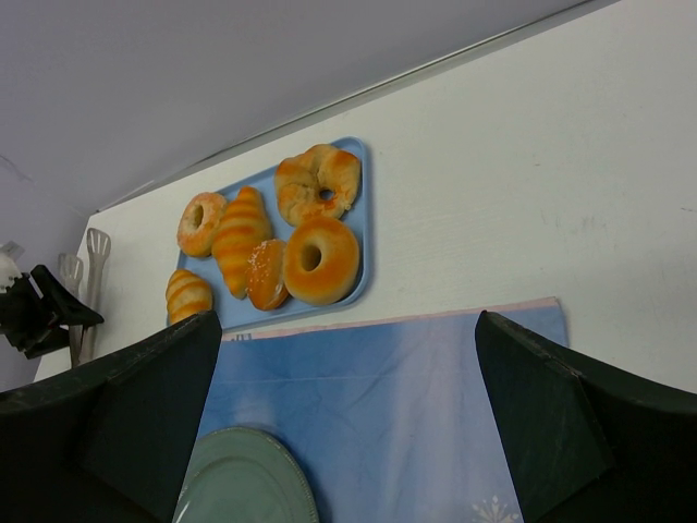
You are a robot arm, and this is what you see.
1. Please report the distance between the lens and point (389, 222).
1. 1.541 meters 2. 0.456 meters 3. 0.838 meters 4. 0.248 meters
2. 0.456 meters
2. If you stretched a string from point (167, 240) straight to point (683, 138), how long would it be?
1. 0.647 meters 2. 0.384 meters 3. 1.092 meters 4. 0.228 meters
1. 0.647 meters
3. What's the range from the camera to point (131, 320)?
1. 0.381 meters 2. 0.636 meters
2. 0.636 meters
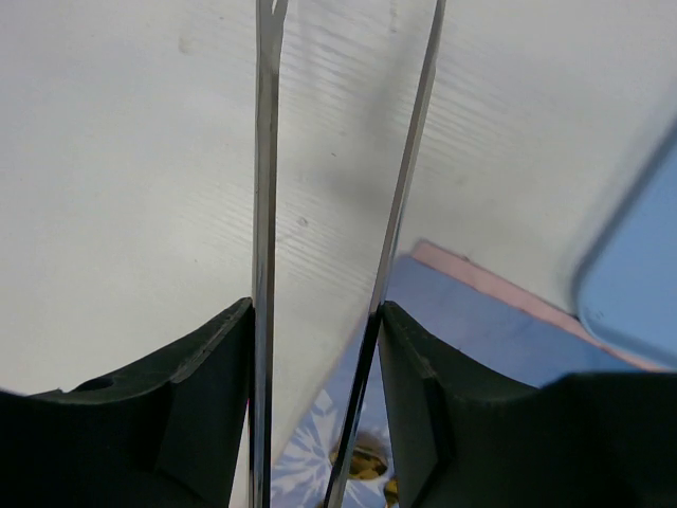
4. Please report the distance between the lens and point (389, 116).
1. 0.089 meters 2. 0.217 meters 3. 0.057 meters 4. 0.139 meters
2. 0.217 meters
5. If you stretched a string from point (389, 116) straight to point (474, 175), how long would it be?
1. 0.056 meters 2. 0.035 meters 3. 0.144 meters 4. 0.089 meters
1. 0.056 meters
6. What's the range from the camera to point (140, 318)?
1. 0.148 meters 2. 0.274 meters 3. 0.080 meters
2. 0.274 meters
